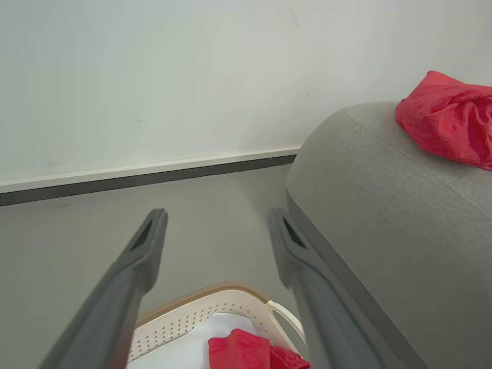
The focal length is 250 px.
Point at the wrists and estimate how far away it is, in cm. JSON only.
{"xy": [463, 122], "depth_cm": 33.9}
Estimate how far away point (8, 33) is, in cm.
38.3
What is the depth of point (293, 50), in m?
0.61
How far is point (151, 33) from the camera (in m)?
0.47
